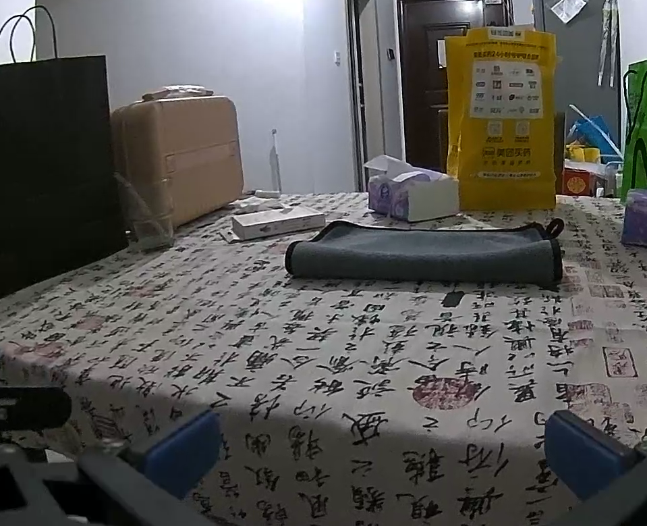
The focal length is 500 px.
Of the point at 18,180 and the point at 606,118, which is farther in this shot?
the point at 606,118

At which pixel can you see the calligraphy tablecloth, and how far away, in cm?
(450, 369), 33.0 cm

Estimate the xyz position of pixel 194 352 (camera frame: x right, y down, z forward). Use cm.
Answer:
(-10.6, 7.1, 39.4)

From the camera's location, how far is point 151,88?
3.478 metres

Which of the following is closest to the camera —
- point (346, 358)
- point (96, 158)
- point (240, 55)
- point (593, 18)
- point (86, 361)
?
point (346, 358)

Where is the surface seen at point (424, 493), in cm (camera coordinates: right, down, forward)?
(5.6, 13.2, 26.3)

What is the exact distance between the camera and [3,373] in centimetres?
42.8

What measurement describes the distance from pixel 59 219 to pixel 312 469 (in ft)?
1.875

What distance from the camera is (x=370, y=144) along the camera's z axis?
171.74 inches

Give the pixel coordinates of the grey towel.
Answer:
[424, 251]

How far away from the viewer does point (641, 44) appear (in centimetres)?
203.9

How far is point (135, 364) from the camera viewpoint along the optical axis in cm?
38.2

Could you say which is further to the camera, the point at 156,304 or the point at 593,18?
the point at 593,18

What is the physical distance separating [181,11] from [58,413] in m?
3.715

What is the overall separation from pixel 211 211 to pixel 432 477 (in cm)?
80.1

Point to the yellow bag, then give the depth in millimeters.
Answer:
(502,119), 730 millimeters

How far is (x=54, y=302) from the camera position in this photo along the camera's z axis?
56.0cm

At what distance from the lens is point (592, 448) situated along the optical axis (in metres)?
0.091

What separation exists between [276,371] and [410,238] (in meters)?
0.313

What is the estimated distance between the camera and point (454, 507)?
25.7 cm
